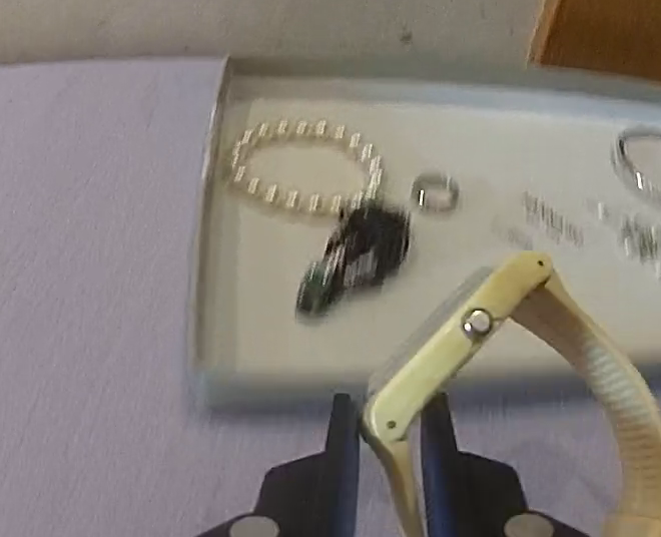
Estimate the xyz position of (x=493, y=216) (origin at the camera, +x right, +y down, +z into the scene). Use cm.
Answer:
(7.3, -2.3, 27.0)

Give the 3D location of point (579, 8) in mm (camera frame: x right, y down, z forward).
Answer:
(149, -160, 330)

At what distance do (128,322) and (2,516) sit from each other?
0.283 ft

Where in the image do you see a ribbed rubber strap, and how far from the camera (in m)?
(630, 415), 0.110 m

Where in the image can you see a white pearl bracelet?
(305, 176)

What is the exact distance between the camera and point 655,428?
0.352ft

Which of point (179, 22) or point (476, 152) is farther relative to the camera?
point (179, 22)

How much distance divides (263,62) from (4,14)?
18.7cm

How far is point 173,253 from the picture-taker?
0.244 meters

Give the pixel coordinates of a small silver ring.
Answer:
(436, 193)

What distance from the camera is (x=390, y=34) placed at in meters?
0.362

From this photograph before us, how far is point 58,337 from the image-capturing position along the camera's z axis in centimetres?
21.4

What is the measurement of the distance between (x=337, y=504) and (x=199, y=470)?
0.378 feet

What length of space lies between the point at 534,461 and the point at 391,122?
189 millimetres

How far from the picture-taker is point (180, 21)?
348 mm

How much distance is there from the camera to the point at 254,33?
14.13 inches

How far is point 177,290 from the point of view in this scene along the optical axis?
9.16 inches

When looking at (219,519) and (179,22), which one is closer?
(219,519)

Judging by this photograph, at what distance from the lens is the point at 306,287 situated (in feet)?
0.739

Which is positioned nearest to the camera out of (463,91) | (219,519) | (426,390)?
(426,390)
